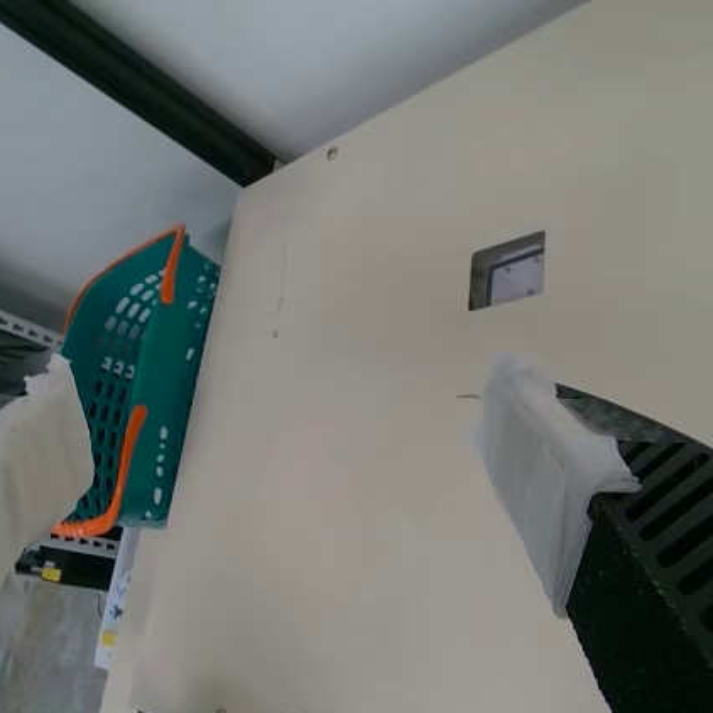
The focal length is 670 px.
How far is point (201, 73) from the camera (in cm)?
71.3
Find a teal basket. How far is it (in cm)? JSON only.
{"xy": [173, 294], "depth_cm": 75.4}
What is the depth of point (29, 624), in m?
2.54
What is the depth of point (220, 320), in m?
0.76
